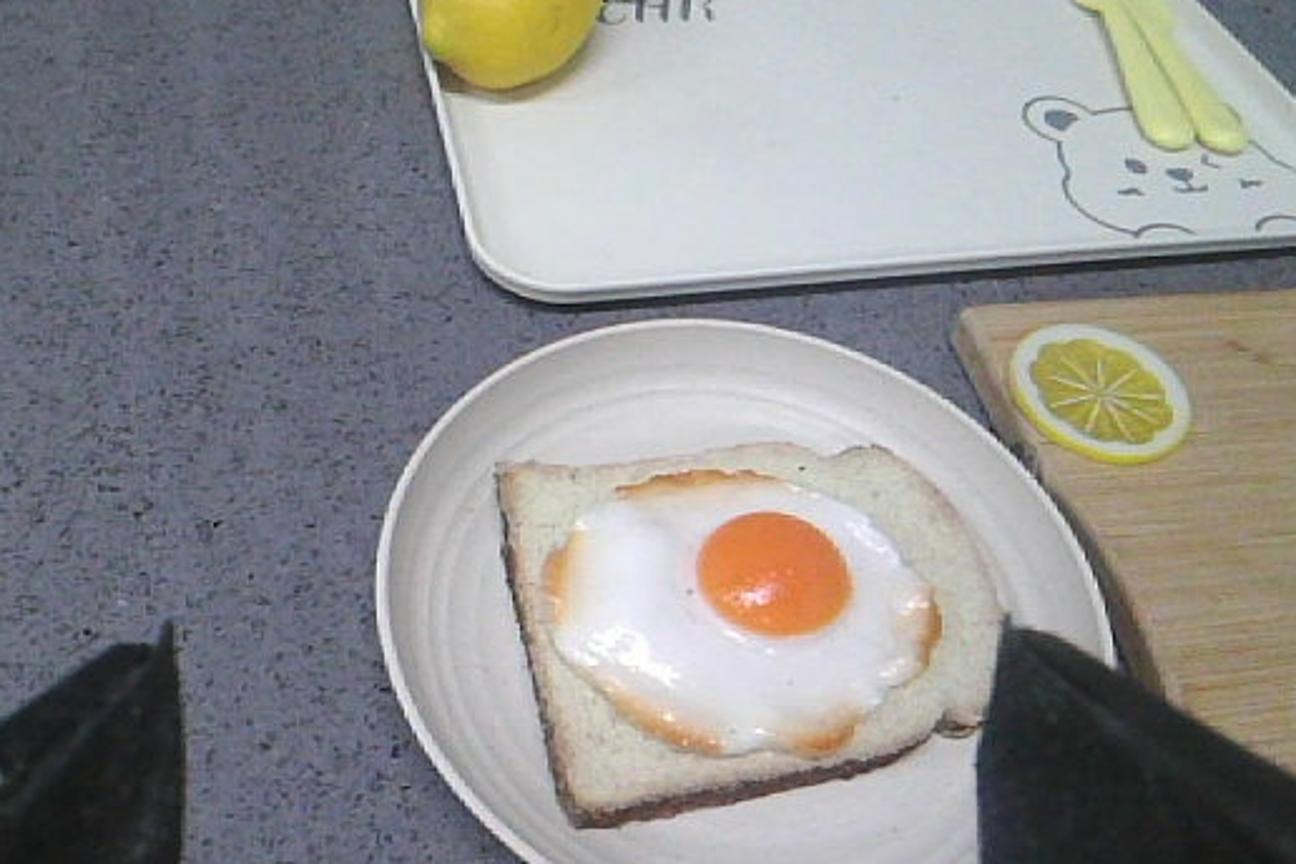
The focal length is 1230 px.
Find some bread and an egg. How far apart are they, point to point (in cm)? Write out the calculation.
Bread: at (616, 774), depth ~ 30.0 cm
Egg: at (739, 609), depth ~ 32.5 cm
Difference in the image plane ~ 4.9 cm
Depth difference = 32.5 - 30.0 = 2.5 cm
Distance = sqrt(difference in the image plane**2 + depth difference**2) = sqrt(4.9**2 + 2.5**2) = 5.5 cm
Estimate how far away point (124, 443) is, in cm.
37.3
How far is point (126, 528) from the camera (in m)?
0.353
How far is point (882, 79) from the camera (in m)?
0.547
